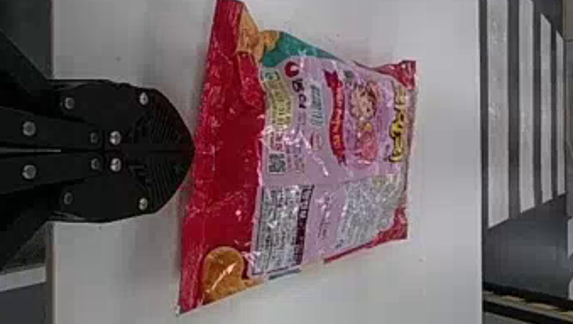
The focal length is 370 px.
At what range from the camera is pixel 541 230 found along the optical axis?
4.154 meters

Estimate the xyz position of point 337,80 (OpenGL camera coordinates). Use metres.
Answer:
(0.036, 0.057, -0.253)

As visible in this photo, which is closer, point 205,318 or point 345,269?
point 205,318

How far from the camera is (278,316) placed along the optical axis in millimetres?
287

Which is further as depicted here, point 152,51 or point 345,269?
point 345,269

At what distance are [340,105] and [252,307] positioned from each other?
6.23 inches

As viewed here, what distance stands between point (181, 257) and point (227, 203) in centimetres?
4.4

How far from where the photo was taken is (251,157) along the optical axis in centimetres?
21.0

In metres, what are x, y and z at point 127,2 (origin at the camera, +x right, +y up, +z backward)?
(-0.087, 0.088, -0.201)

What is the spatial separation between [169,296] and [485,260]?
3.140m

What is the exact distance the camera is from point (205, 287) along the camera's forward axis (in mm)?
213

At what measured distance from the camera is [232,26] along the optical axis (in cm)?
20.9

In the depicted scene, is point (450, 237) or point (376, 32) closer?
point (376, 32)

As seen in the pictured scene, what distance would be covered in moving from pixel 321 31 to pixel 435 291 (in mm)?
367

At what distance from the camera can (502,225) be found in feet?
10.181

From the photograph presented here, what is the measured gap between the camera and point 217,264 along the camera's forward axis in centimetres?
21.4

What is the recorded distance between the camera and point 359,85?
0.270m

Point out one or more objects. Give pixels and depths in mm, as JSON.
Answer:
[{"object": "snack bag", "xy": [320, 164], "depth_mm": 240}]
